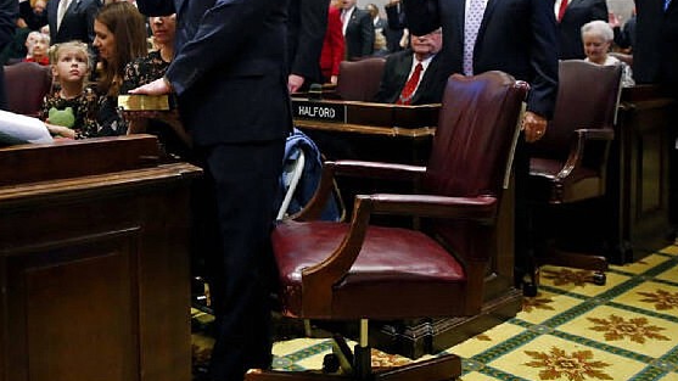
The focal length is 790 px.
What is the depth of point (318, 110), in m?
3.21
